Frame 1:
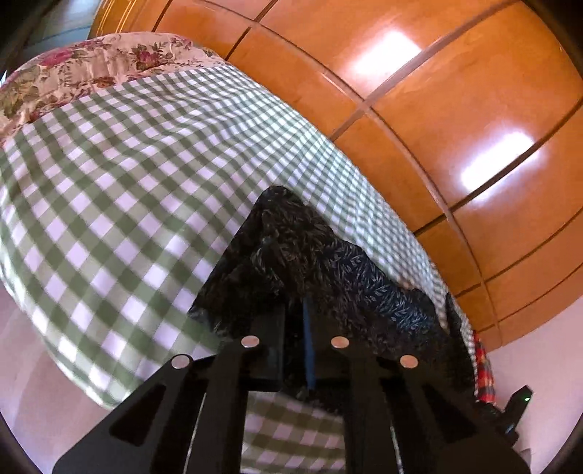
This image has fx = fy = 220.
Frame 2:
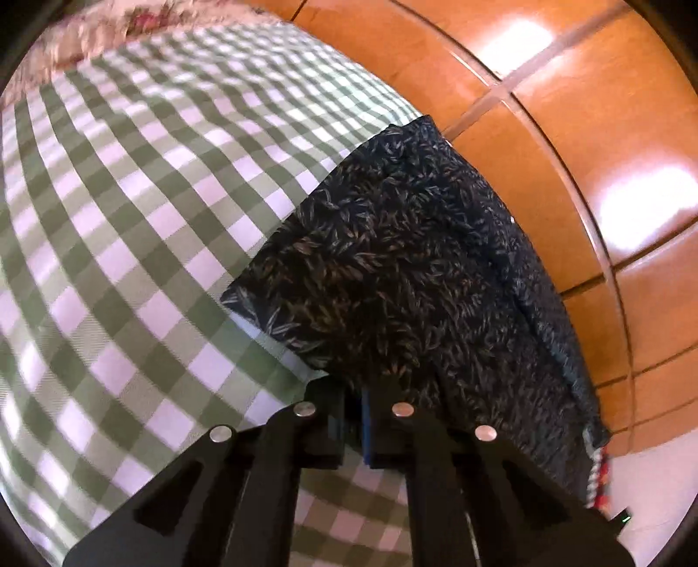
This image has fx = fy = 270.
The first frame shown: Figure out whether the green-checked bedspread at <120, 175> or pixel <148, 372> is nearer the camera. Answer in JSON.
{"answer": "pixel <148, 372>"}
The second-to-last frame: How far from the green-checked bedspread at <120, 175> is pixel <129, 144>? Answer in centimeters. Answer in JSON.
{"answer_cm": 4.6}
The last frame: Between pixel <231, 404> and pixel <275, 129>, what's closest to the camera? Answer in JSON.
{"answer": "pixel <231, 404>"}
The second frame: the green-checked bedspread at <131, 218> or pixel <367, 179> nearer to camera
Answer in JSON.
{"answer": "green-checked bedspread at <131, 218>"}
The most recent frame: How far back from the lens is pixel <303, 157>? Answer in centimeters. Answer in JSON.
{"answer_cm": 16.3}
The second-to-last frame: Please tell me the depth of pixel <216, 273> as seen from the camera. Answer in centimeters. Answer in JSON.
{"answer_cm": 15.3}
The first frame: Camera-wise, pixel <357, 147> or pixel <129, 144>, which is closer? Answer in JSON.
{"answer": "pixel <129, 144>"}
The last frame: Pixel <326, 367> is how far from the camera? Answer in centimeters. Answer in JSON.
{"answer_cm": 10.2}
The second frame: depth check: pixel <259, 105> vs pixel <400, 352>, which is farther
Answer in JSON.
{"answer": "pixel <259, 105>"}
